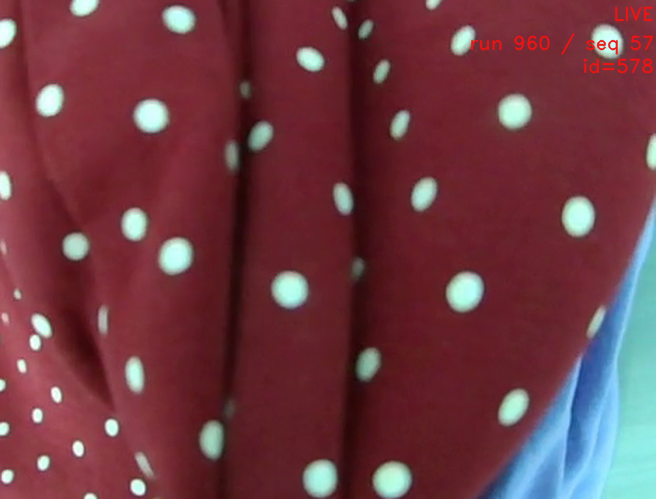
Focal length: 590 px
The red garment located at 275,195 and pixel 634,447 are eleven centimetres apart.
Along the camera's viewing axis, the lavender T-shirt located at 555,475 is eleven centimetres out.
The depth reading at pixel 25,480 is twelve centimetres.
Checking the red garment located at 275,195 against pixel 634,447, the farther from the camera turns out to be pixel 634,447.
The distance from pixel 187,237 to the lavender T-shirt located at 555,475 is ten centimetres.
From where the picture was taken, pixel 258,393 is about six centimetres away.
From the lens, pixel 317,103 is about seven centimetres away.
